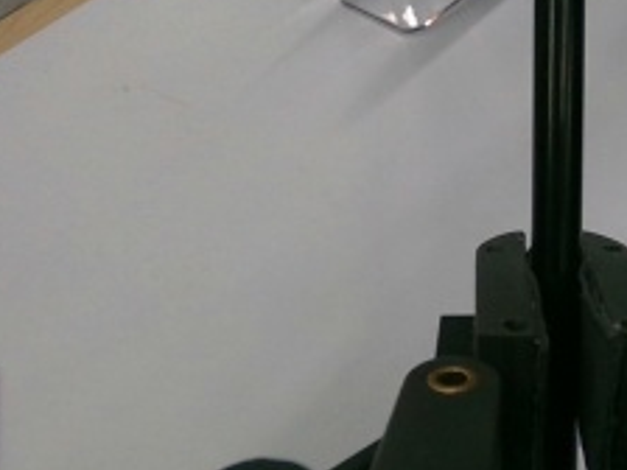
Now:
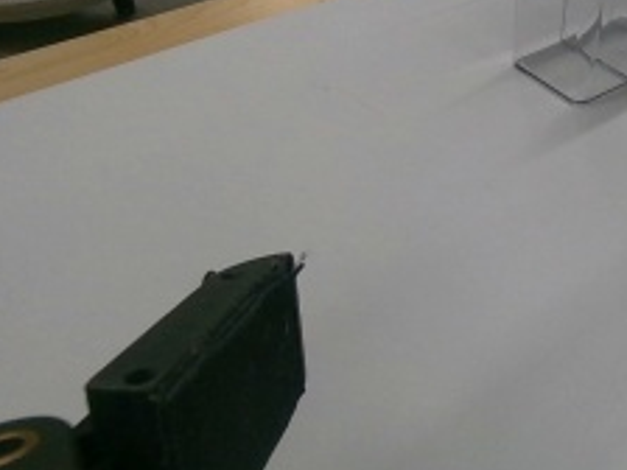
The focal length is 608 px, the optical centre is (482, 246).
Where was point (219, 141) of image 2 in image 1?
[5, 185]
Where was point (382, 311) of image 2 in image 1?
[168, 366]
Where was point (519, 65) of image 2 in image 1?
[345, 1]
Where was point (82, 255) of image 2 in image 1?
out of view
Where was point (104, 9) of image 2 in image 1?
hidden
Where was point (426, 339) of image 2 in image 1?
[217, 393]
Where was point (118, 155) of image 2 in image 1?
out of view
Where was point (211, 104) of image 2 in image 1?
out of view
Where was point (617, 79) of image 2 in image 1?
out of view
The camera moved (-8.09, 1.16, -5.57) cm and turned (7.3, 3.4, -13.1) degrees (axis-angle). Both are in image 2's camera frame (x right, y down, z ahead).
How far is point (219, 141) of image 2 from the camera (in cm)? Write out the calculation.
Same point in image 1: (5, 185)
Lens distortion: too large to triangulate
Depth by eye ≈ 30.8 cm
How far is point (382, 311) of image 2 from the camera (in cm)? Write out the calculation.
Same point in image 1: (168, 366)
Lens distortion: small
Without the rotation = (168, 366) rotated by (-7.3, -3.4, 13.1) degrees = (82, 370)
Shift in x = 82 − 382 = -300 px
Pixels from centre = 82 − 482 = -400 px
Depth = (focal length × move right − pixels from centre × move ahead) ÷ shift = (608 × (-8.09) − (-400) × (-5.57)) ÷ (-300) = (-4918.72 − 2228) ÷ (-300) = -7146.72 ÷ (-300) = 23.8 cm
